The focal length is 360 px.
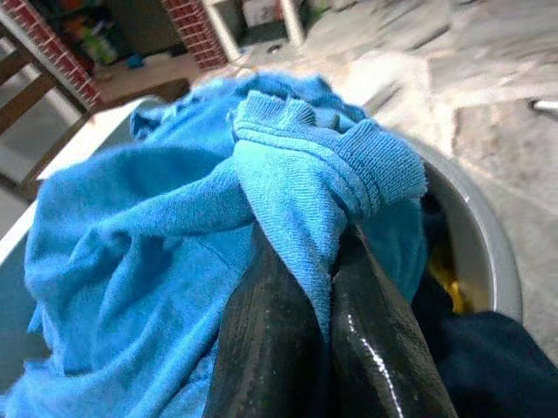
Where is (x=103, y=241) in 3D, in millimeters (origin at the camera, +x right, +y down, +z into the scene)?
(-62, 11, 123)

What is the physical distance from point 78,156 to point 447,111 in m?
1.059

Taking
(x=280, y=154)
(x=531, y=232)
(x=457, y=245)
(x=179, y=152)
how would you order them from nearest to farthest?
(x=280, y=154) → (x=179, y=152) → (x=457, y=245) → (x=531, y=232)

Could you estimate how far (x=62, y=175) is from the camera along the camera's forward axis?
13.3 cm

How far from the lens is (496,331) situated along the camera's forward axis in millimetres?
154

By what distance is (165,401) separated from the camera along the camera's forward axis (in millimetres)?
99

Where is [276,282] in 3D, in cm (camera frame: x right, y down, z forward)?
(0.0, 1.3, 6.2)

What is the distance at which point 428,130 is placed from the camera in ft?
3.453

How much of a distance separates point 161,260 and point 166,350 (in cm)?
3.1

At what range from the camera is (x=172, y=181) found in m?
0.136

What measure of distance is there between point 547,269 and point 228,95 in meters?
0.807

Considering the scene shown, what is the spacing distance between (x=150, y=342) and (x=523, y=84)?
4.176 ft

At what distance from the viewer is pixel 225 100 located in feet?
0.629

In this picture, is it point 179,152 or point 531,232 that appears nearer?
point 179,152

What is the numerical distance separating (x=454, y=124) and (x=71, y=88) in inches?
46.04

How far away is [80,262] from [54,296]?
0.016 meters

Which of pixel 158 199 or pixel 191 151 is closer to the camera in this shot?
pixel 158 199

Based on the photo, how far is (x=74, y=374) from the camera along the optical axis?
0.421 ft

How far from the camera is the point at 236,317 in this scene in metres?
0.061

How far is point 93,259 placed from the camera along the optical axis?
126mm

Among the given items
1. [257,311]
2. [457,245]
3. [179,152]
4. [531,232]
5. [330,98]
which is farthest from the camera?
[531,232]

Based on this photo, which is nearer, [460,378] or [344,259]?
[344,259]

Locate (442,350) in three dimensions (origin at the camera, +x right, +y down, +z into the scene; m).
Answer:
(0.072, 0.062, 0.153)
